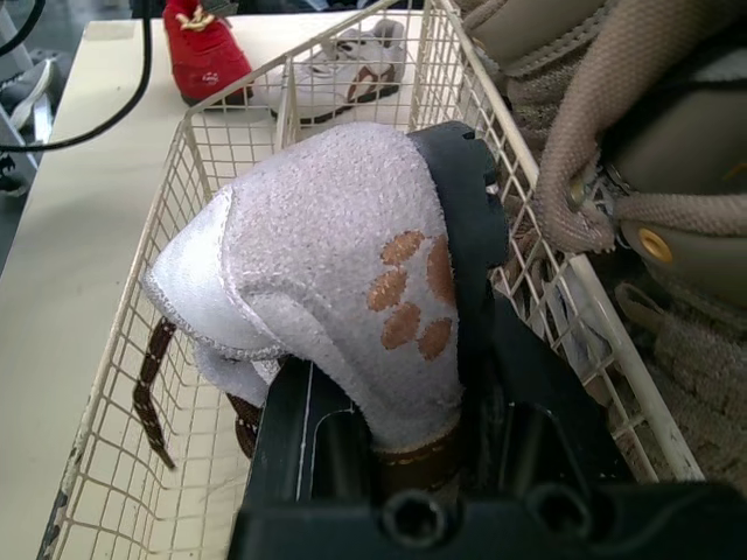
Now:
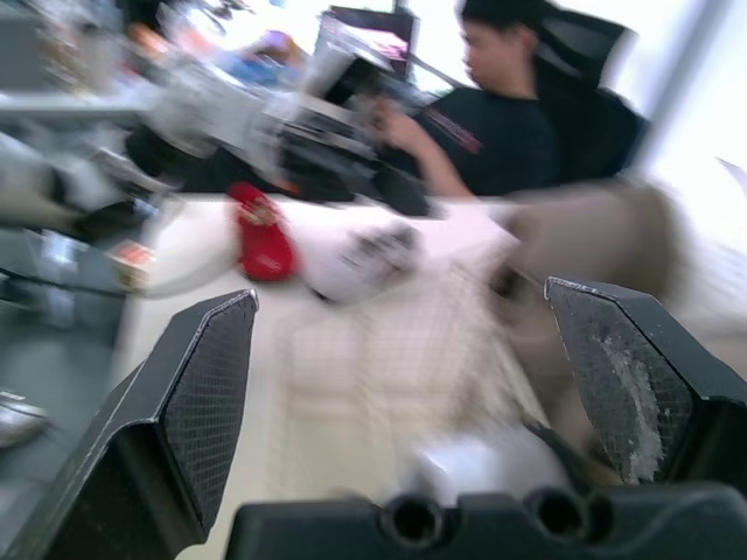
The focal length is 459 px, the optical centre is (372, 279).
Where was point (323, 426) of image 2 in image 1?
hidden
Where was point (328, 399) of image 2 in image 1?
hidden
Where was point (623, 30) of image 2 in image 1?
out of view
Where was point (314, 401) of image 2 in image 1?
hidden
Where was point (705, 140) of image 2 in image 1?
out of view
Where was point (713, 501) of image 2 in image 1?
on the gripper
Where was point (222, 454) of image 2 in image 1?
on the gripper
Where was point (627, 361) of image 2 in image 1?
on the gripper
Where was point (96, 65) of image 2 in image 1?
out of view
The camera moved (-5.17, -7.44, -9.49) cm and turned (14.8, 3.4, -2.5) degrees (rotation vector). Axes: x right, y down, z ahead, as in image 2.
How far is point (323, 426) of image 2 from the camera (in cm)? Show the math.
In image 1: hidden, so can't triangulate
Depth ~ 42.2 cm
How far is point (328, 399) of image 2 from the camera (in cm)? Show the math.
In image 1: hidden, so can't triangulate
Depth ~ 44.6 cm
